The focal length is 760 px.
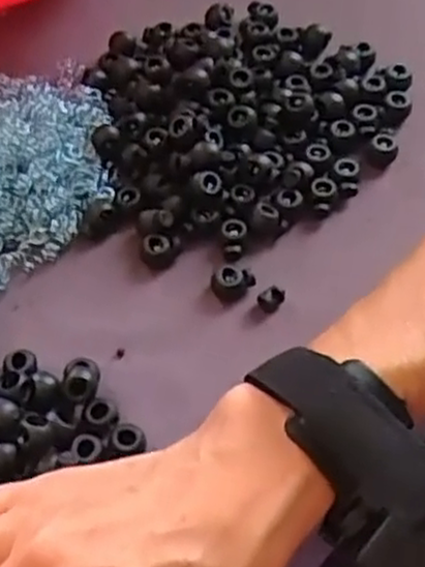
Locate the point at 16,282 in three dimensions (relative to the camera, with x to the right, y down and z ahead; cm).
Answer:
(-9.4, 0.0, 35.9)

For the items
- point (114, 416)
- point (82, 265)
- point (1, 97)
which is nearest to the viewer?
point (114, 416)

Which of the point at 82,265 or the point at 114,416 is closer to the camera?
the point at 114,416

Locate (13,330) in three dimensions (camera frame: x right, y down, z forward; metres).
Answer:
(-0.093, 0.022, 0.348)

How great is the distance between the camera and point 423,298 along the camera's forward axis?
271 mm

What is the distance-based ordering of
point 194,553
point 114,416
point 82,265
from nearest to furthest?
point 194,553 → point 114,416 → point 82,265

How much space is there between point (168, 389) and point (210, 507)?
10.1 centimetres

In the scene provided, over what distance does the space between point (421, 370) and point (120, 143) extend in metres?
0.200

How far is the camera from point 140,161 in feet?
1.249

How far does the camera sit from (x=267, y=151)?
39.2 centimetres

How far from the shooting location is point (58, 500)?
24.3 centimetres

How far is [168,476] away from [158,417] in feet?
0.268

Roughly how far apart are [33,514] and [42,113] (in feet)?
0.730

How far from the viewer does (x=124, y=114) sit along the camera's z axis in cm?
38.8

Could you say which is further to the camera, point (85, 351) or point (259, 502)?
point (85, 351)

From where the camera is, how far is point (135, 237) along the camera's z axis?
369 mm

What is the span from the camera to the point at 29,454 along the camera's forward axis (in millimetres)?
304

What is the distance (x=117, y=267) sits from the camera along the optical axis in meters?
0.361

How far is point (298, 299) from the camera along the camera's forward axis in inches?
14.13

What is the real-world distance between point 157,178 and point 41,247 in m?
0.066

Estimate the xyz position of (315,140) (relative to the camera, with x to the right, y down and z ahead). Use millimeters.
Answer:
(51, -72, 398)

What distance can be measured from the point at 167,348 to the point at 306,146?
12.9cm

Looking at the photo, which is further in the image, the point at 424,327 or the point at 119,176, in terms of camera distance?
the point at 119,176
